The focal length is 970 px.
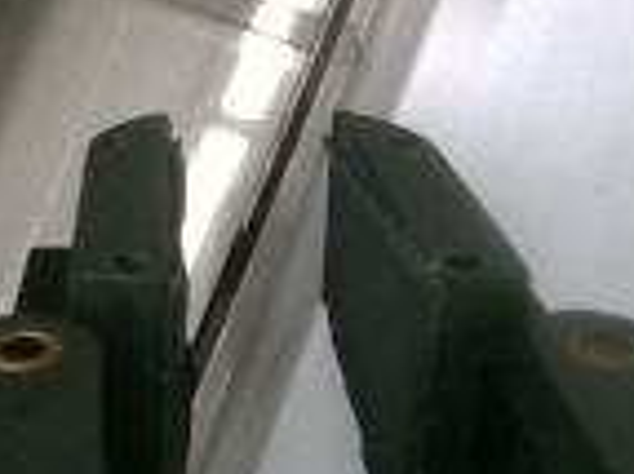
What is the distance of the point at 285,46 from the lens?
13.3cm

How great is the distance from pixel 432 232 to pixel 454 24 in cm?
5.7

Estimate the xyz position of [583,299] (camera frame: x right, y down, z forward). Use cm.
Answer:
(3.2, 0.7, 12.6)

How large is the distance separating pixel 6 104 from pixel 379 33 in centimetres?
5.5

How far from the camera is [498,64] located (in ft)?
0.424

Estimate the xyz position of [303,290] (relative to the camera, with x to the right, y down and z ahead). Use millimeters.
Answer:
(-2, 7, 125)

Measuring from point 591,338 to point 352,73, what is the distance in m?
0.065

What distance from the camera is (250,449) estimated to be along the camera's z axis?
0.422 feet

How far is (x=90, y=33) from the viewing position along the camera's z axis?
136mm

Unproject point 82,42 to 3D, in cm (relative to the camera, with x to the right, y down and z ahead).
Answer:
(-3.4, -2.9, 13.6)

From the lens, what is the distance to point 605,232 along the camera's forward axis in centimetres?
12.6

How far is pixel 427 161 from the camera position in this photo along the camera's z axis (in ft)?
0.304

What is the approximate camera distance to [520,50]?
12.9 cm

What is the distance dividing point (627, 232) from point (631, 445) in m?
0.065

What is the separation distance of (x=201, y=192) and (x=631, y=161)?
0.054m

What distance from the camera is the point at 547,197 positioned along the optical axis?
127 millimetres

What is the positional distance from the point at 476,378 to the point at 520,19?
0.066 m

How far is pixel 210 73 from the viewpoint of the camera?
134 mm
